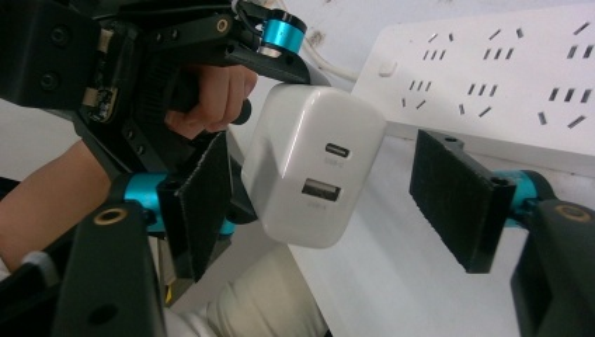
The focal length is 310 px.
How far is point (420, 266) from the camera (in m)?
0.202
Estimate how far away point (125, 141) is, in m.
0.152
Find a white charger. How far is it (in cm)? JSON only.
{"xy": [319, 132], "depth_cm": 12.3}
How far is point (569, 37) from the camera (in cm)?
16.5
